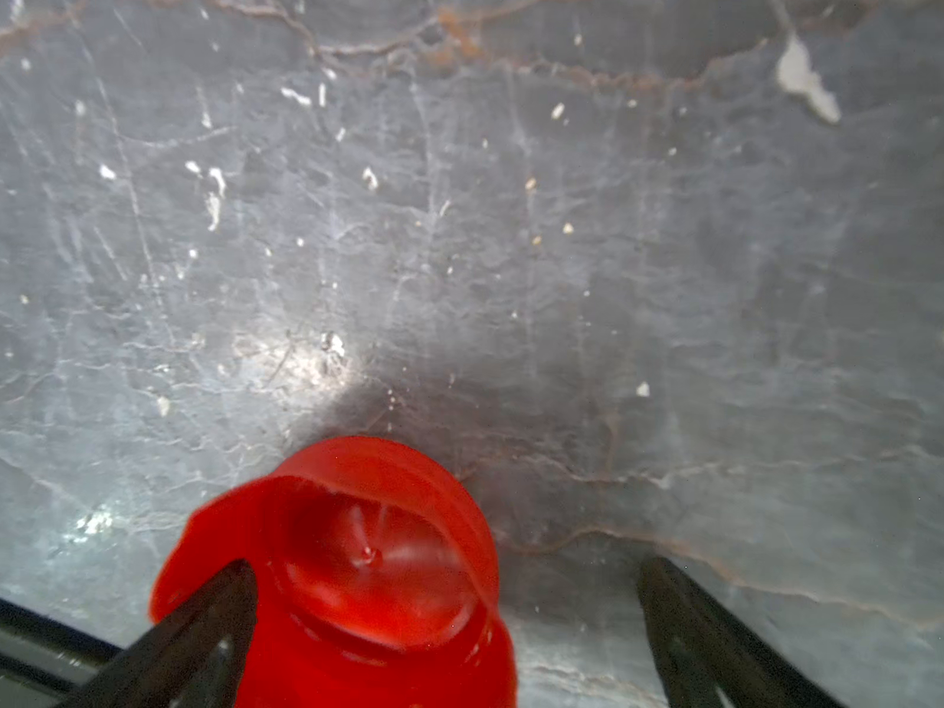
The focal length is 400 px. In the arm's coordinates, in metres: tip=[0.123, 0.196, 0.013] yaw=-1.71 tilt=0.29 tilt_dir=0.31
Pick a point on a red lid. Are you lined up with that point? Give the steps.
Red lid: at (359, 532)
Spot straight below the gripper: (454, 572)
Offset right in the image ≈ -0.024 m
Offset up in the image ≈ 0.008 m
Image right, in the arm's axes = (cos(yaw), sin(yaw)) = (cos(-1.71), sin(-1.71)) = (-0.139, -0.990)
Image up, in the arm's axes = (-sin(yaw), cos(yaw)) = (0.990, -0.139)
Move = offset right × image right + offset up × image up = -0.024 × (-0.139, -0.990) + 0.008 × (0.990, -0.139) = (0.011, 0.023) m
Target = tip + move = (0.123, 0.196) + (0.011, 0.023) = (0.134, 0.219) m
Distance to move = √(0.011² + 0.023²) = 0.025 m
Lined up (within 0.02 m)? 0.025 ≥ 0.02, so no
